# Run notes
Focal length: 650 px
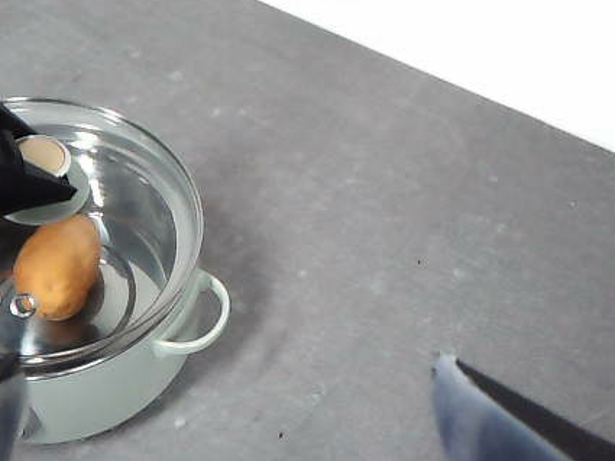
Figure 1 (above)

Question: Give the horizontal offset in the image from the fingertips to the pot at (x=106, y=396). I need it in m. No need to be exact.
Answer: Left: 0.09 metres

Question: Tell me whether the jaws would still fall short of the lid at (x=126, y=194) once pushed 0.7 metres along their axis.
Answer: No

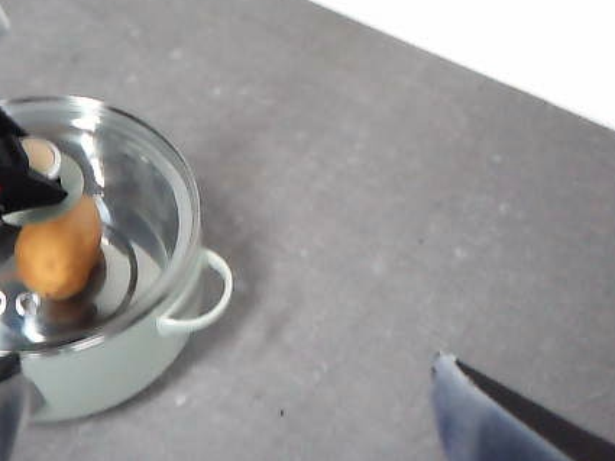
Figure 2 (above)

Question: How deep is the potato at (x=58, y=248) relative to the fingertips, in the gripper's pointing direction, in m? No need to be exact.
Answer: 0.36 metres

